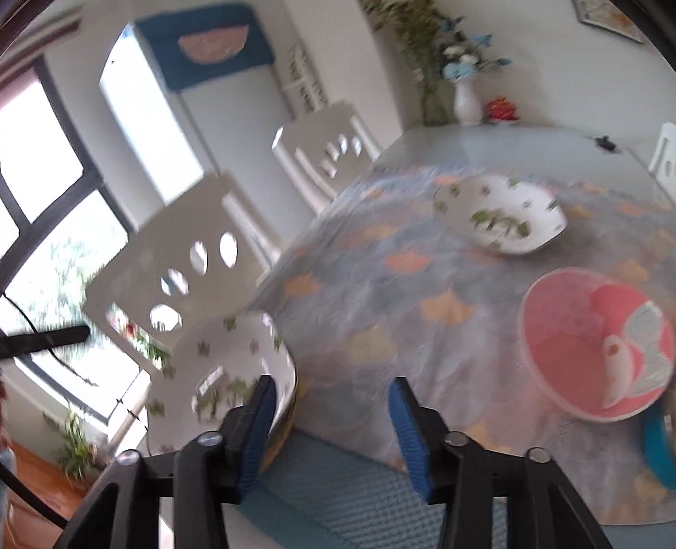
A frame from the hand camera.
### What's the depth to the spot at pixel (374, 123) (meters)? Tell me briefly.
The distance from the camera to the spot at pixel (374, 123) is 0.865 meters.

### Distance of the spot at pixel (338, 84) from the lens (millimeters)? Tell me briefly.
The distance from the camera to the spot at pixel (338, 84) is 808 millimeters.

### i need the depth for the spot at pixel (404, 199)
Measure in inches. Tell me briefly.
The z-distance from the camera to the spot at pixel (404, 199) is 18.9 inches.

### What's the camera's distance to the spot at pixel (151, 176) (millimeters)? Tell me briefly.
The distance from the camera to the spot at pixel (151, 176) is 1062 millimeters.

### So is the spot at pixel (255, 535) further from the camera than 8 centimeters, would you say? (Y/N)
Y

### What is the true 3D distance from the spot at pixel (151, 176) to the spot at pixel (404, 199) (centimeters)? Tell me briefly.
The spot at pixel (151, 176) and the spot at pixel (404, 199) are 116.1 centimeters apart.

